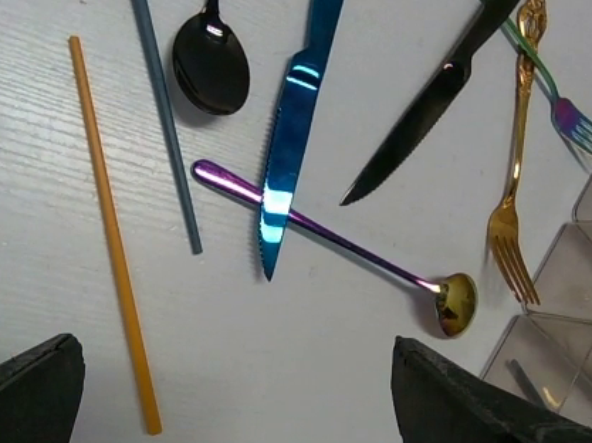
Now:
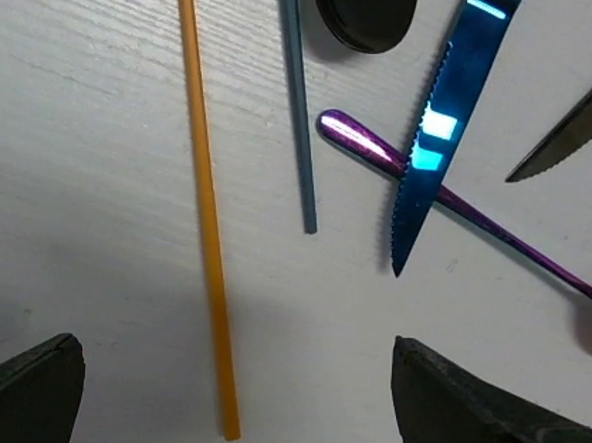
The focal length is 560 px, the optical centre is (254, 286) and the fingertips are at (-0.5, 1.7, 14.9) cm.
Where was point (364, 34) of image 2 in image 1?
[215, 103]
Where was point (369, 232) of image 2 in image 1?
[243, 250]
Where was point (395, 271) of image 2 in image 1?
[267, 279]
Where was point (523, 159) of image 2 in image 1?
[349, 189]
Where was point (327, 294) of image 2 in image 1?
[217, 302]
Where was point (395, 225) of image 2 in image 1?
[261, 242]
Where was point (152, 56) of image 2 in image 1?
[61, 128]
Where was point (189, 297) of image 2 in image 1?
[107, 313]
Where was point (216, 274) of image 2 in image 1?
[128, 293]
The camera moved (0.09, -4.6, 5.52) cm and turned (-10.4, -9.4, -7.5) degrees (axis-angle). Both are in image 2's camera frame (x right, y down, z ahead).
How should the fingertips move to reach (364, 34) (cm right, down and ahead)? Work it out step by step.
In image 1: (215, 103)
Lens distortion: small
With the camera's turn undone = (215, 103) rotated by (10.4, 9.4, 7.5) degrees = (341, -17)
Disparity in y = -17 - 34 = -51 px
Pixels from centre = -17 - 286 = -303 px
Depth = (focal length * move down - pixels from centre * move ahead) / disparity = (560 * (-4.6) - (-303) * 5.52) / (-51) = (-2576 - (-1672.56)) / (-51) = -903.44 / (-51) = 17.7 cm
Right of the camera = (x - centre x) * depth / focal length = (364 - 254) * 17.7 / 560 = 3.5 cm
Down from the camera = (y - centre y) * depth / focal length = (34 - 286) * 17.7 / 560 = -8.0 cm
Offset = (right, down, depth) - fingertips = (3.5, -8.0, 17.7) - (-0.5, 1.7, 14.9) = (4.0, -9.7, 2.8) cm
Between the fingers? no
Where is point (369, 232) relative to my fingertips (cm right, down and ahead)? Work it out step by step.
In image 1: (243, 250)
Lens distortion: small
With the camera's turn undone = (243, 250) rotated by (10.4, 9.4, 7.5) degrees = (348, 150)
Disparity in y = 150 - 232 = -82 px
Pixels from centre = 150 - 286 = -136 px
Depth = (focal length * move down - pixels from centre * move ahead) / disparity = (560 * (-4.6) - (-136) * 5.52) / (-82) = (-2576 - (-750.72)) / (-82) = -1825.28 / (-82) = 22.3 cm
Right of the camera = (x - centre x) * depth / focal length = (369 - 254) * 22.3 / 560 = 4.6 cm
Down from the camera = (y - centre y) * depth / focal length = (232 - 286) * 22.3 / 560 = -2.2 cm
Offset = (right, down, depth) - fingertips = (4.6, -2.2, 22.3) - (-0.5, 1.7, 14.9) = (5.1, -3.9, 7.4) cm
Between the fingers? no
